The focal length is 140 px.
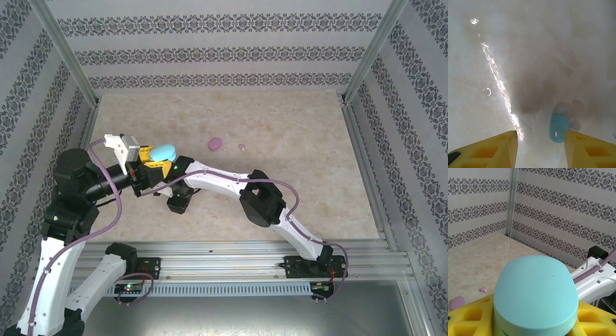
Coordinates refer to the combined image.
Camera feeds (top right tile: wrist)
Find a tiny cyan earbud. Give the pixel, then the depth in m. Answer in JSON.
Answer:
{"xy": [558, 127], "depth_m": 0.095}

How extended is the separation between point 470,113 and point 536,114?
0.180 feet

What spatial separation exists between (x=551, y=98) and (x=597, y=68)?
1.53 inches

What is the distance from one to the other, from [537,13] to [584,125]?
0.288 ft

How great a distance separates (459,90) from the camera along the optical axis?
0.364 feet

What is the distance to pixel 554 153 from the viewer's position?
0.384 feet

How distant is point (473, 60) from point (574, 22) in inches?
2.92

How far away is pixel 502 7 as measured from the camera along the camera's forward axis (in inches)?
3.47

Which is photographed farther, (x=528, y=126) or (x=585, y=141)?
(x=528, y=126)

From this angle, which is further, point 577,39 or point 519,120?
point 519,120

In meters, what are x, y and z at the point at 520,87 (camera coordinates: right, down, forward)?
(-0.009, 0.003, 0.103)

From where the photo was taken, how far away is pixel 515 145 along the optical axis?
8.7 centimetres

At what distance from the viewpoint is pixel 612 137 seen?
10.5cm

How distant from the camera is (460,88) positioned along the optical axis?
11.0cm

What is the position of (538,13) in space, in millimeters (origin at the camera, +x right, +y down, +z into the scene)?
(4, -44, 86)

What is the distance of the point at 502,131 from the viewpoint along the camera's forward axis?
0.384 ft

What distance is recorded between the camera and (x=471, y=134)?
4.82 inches
